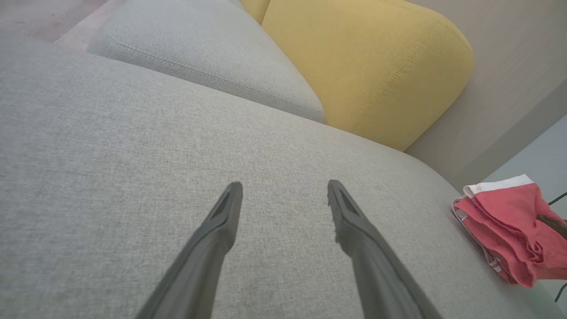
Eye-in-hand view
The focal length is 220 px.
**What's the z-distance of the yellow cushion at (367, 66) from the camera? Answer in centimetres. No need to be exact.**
58 centimetres

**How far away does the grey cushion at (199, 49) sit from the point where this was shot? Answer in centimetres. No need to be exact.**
45 centimetres

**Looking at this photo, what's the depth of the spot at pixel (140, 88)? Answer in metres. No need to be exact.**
0.22 metres

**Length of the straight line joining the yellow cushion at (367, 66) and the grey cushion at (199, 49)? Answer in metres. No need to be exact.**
0.43 metres

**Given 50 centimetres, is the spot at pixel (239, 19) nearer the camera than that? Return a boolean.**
false

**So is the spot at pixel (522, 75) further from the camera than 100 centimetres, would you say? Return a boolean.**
false

